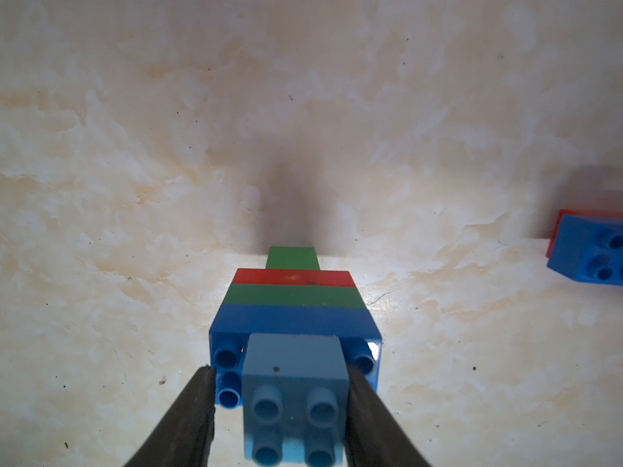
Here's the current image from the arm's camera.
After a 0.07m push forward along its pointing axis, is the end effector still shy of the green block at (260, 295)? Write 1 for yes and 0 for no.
0
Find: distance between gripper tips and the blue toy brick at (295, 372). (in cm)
roughly 1.9cm
